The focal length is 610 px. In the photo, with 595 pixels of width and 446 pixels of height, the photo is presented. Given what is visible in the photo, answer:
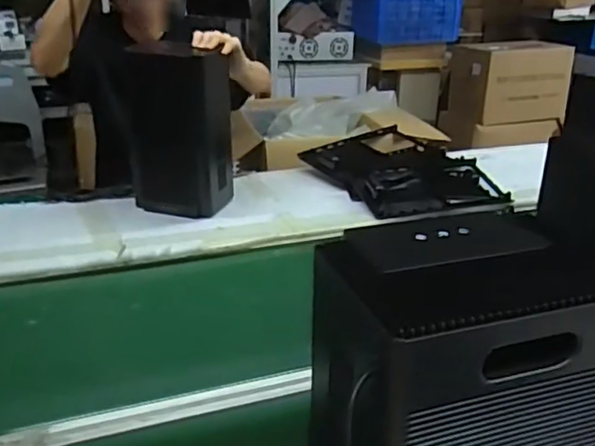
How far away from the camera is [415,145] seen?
5.835 feet

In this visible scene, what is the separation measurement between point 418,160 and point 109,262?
3.088 ft

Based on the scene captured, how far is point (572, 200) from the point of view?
0.67 m

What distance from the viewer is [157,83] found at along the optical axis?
49.15 inches

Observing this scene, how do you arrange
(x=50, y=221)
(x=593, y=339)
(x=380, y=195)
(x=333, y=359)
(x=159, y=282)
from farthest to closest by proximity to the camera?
1. (x=380, y=195)
2. (x=50, y=221)
3. (x=159, y=282)
4. (x=333, y=359)
5. (x=593, y=339)

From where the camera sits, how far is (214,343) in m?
1.02

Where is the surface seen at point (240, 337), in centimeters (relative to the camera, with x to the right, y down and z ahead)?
(-9.6, 19.5, 102.7)

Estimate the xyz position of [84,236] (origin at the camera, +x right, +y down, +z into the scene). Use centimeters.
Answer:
(-42.9, 2.8, 121.6)

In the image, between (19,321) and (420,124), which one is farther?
(420,124)

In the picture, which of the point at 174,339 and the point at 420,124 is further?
the point at 420,124

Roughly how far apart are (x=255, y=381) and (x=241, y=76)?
0.76 meters

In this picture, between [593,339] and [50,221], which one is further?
[50,221]

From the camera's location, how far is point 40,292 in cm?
103.4

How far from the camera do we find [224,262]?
114.3cm

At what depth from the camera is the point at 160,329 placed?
103.1cm

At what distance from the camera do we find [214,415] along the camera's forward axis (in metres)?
0.80

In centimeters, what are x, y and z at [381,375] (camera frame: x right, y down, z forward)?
(4.9, 8.9, 35.1)

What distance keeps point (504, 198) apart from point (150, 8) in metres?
0.95

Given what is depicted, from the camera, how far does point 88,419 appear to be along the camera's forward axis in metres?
0.76

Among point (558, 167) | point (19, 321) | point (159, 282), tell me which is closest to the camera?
point (558, 167)

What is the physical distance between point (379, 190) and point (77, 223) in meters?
0.67

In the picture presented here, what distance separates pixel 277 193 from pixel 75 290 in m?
0.58

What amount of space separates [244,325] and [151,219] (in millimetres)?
394
